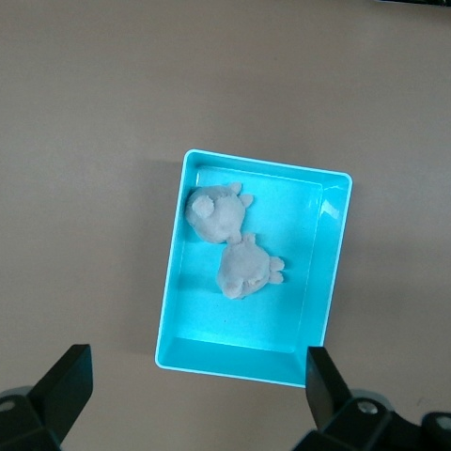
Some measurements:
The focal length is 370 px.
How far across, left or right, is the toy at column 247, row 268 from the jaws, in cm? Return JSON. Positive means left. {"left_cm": -4.8}
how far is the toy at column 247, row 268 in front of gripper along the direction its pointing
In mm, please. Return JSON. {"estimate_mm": 384}
